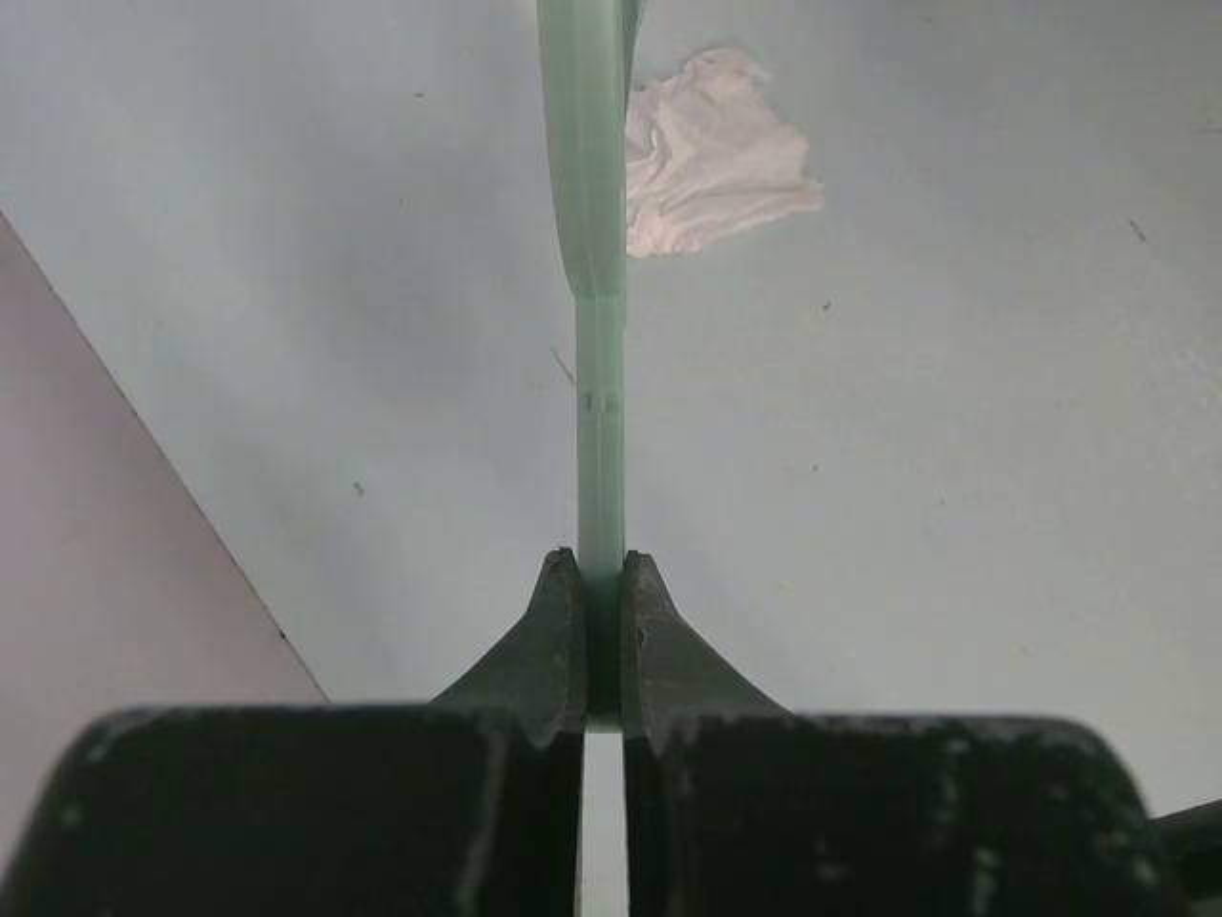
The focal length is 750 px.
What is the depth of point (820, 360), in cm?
32.5
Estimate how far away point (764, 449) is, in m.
0.341
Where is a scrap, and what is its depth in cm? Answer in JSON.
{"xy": [716, 153], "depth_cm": 31.5}
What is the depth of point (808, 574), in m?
0.351
